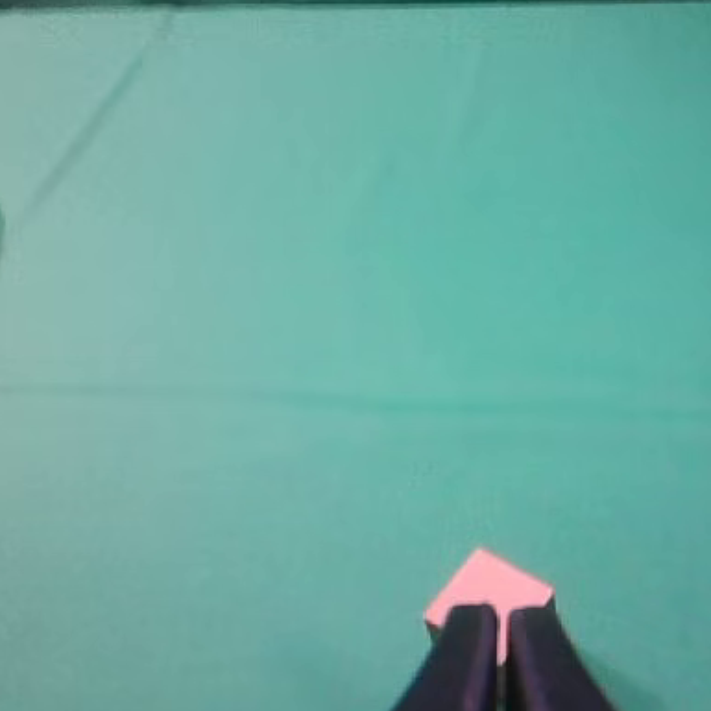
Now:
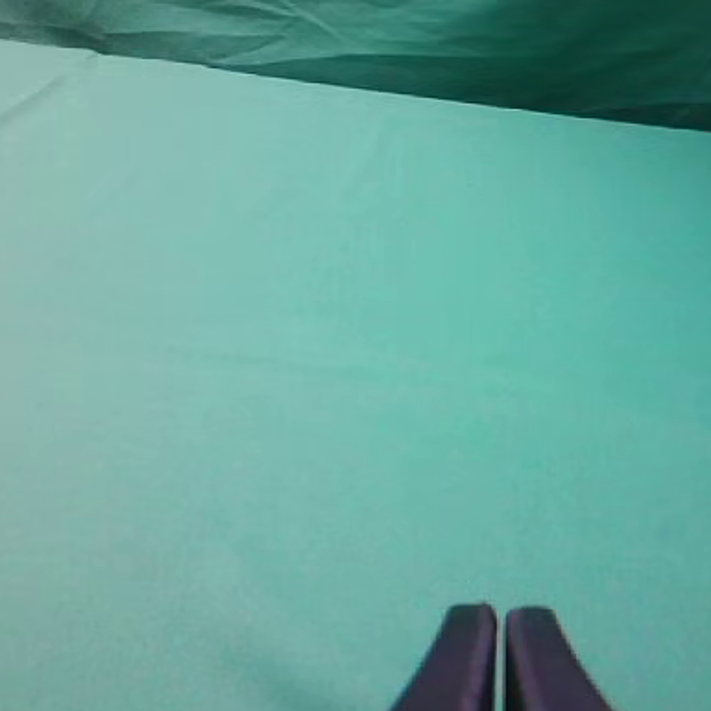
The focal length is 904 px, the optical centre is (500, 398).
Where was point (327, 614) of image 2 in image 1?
hidden
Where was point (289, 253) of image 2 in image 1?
[442, 187]
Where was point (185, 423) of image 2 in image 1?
[364, 424]
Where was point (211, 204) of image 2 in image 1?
[355, 121]
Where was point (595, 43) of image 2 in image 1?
out of view
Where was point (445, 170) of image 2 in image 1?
[606, 38]
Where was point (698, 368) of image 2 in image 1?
out of view
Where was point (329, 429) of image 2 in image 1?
[503, 425]
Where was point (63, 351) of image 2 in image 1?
[239, 339]
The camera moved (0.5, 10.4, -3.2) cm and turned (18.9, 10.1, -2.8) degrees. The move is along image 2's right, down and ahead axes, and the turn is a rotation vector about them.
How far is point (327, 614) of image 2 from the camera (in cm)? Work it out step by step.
Same point in image 1: hidden, so can't triangulate
Depth ≈ 27.8 cm
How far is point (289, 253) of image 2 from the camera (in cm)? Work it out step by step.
Same point in image 1: (442, 187)
Lens distortion: small
Without the rotation = (442, 187) rotated by (-18.9, -10.1, 2.8) degrees = (283, 482)
Shift in y = 482 − 253 = 229 px
Pixels from centre = 482 − 398 = 84 px
Depth = (focal length × move down − pixels from centre × move ahead) ÷ shift = (904 × 10.4 − 84 × (-3.2)) ÷ 229 = (9401.6 − (-268.8)) ÷ 229 = 9670.4 ÷ 229 = 42.2 cm
